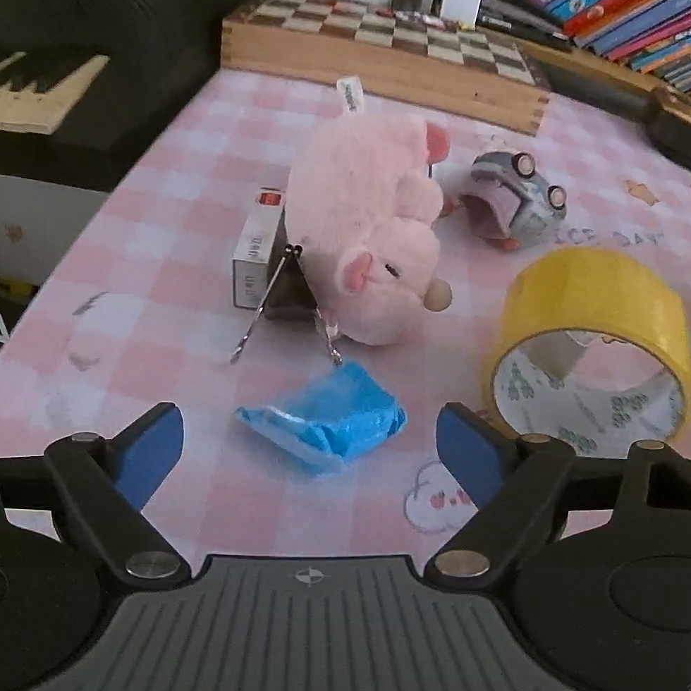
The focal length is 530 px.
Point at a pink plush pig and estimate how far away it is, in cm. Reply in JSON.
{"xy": [362, 197], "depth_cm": 21.4}
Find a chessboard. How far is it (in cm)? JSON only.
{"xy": [410, 57], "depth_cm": 39.5}
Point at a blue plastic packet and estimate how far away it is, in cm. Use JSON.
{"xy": [343, 414], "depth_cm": 18.0}
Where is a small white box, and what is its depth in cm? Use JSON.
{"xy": [253, 252], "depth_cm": 22.6}
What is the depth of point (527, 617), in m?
0.048
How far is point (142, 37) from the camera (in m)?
0.390
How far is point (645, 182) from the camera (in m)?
0.399
